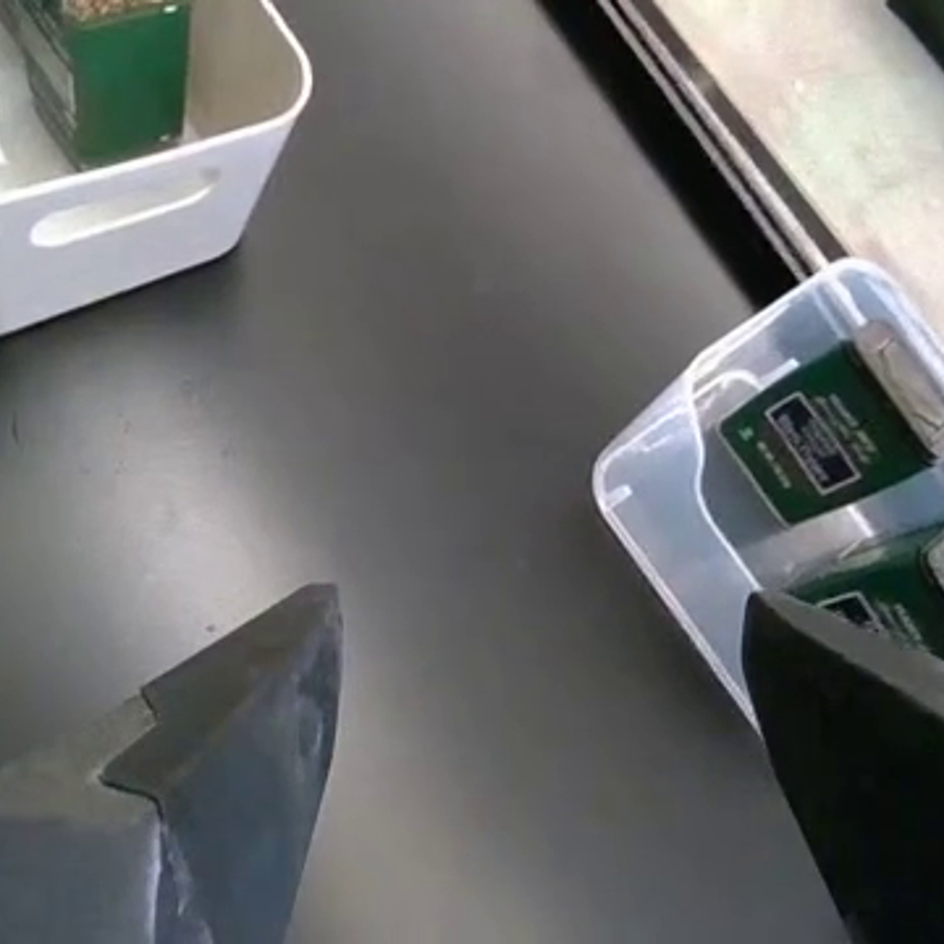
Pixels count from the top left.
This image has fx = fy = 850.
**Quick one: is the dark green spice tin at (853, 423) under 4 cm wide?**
no

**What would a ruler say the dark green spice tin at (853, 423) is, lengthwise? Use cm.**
It measures roughly 8.3 cm.

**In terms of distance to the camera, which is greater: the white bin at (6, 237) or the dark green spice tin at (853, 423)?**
Looks like the dark green spice tin.

